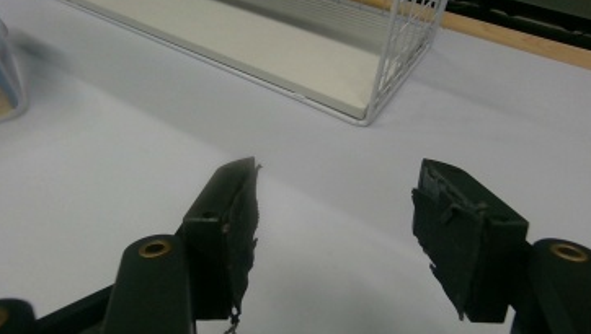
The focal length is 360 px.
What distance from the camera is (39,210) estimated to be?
0.209 m

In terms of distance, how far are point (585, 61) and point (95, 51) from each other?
0.489 meters

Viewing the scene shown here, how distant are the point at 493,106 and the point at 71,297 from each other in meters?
0.326

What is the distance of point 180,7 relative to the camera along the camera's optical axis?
1.197 feet

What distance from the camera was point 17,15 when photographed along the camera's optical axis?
367 mm

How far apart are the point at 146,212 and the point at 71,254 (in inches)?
1.69

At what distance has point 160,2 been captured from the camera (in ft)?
1.216

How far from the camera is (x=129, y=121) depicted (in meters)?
0.264

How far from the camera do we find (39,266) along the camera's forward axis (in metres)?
0.186

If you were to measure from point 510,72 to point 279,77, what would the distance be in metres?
0.225

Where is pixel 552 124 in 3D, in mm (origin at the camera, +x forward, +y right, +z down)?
(286, 211, -35)

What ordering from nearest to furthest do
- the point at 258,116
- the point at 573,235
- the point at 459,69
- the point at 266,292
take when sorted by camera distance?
the point at 266,292
the point at 573,235
the point at 258,116
the point at 459,69

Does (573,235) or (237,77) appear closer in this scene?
(573,235)

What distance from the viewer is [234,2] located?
1.237 feet

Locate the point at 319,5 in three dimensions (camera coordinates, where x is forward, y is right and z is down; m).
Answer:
(0.380, 0.026, -0.173)

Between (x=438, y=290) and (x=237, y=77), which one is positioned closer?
(x=438, y=290)

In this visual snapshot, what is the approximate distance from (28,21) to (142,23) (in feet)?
0.397

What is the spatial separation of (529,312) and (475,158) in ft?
0.691

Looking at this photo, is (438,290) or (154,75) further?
(154,75)

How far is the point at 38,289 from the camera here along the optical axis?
177 mm

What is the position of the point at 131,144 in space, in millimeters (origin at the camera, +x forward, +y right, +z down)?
(249, -114, -16)

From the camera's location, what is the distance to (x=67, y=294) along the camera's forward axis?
0.176 metres

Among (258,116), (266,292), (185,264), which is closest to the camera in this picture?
(185,264)
